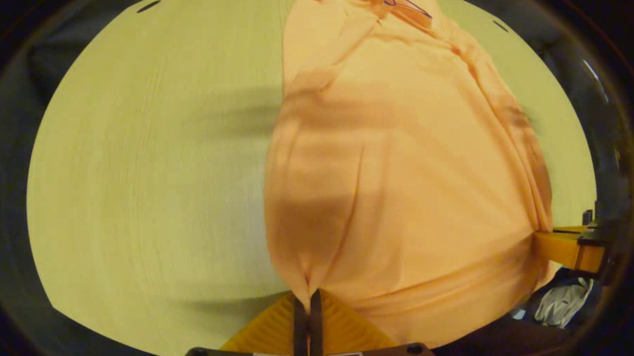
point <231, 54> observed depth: 17.1 cm
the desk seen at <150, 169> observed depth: 13.9 cm
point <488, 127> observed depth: 17.4 cm
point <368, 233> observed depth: 13.9 cm
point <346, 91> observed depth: 16.1 cm
